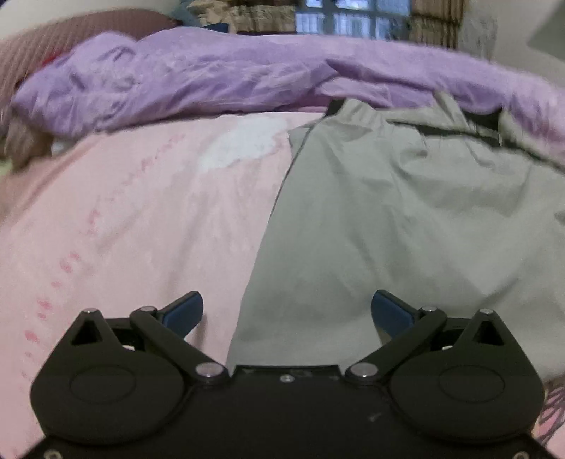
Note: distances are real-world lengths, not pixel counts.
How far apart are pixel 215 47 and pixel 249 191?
51.8 centimetres

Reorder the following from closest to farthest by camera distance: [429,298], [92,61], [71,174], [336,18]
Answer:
[429,298], [71,174], [92,61], [336,18]

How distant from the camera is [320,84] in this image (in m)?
0.375

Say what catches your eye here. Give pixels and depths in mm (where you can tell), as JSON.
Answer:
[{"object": "rumpled purple duvet", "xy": [211, 73], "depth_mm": 378}, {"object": "dark band", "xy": [455, 132]}, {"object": "grey-green garment", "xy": [405, 230], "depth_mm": 168}, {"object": "pink bedsheet", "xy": [123, 219], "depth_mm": 228}, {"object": "window", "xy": [353, 21]}]

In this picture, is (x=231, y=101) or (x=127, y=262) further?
(x=231, y=101)

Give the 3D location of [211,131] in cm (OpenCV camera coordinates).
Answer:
(-10.9, -13.8, 34.3)

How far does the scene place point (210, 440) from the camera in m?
0.037

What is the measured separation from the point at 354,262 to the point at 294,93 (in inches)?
12.49

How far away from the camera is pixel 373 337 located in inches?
5.22

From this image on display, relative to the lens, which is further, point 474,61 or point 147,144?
point 474,61

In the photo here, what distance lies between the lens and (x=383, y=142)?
0.230 m

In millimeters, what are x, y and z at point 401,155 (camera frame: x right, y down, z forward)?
(101, -68, 220)

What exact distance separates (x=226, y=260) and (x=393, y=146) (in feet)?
0.590

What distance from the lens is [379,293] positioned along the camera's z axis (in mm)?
127

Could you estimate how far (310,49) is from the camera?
487 millimetres

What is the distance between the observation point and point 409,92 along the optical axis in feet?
1.191

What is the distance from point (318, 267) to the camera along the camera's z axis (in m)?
0.151

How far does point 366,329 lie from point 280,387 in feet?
0.308
